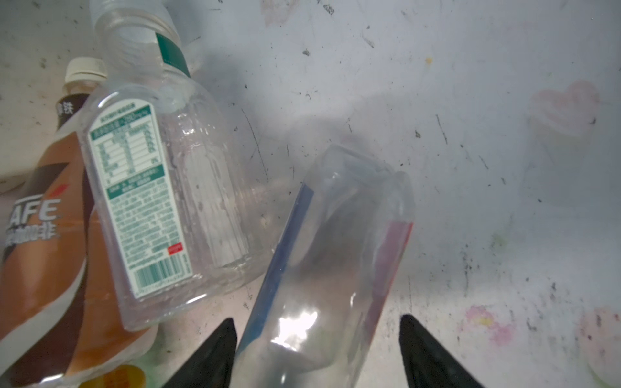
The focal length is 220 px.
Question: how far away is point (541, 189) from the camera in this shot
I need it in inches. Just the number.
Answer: 5.2

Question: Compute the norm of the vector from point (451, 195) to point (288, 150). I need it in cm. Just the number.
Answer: 10.7

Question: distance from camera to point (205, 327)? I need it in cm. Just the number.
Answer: 14.6

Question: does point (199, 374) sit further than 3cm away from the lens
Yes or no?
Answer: Yes.

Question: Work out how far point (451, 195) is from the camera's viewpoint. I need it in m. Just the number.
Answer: 0.136

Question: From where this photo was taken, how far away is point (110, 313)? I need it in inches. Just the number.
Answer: 4.0

